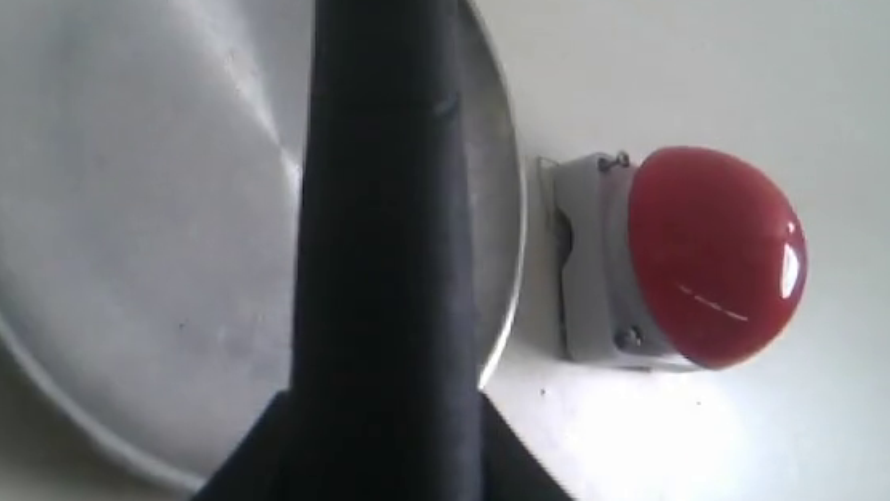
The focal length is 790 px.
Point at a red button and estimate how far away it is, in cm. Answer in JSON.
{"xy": [717, 237], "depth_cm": 29.1}
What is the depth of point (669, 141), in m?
0.41
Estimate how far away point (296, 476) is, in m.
0.08
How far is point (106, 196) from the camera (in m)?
0.20
